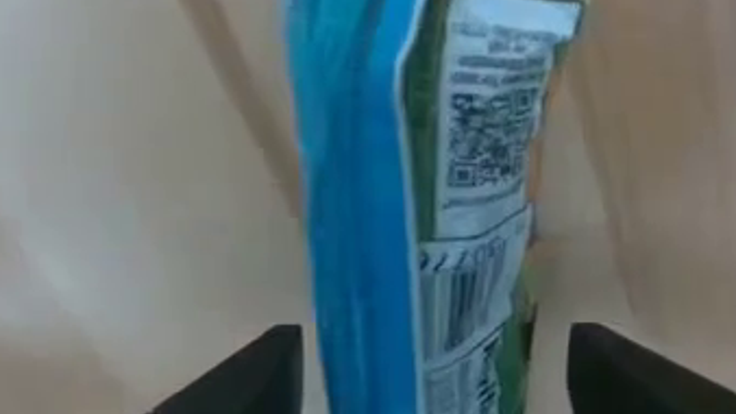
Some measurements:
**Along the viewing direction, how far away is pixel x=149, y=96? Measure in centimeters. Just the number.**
9.5

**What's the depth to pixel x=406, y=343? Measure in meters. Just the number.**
0.084

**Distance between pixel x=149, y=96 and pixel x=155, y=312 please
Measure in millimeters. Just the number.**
36

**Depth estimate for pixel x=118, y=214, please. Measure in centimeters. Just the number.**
10.4

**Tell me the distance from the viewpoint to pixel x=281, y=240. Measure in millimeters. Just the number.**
104

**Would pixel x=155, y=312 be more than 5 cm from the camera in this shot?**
yes

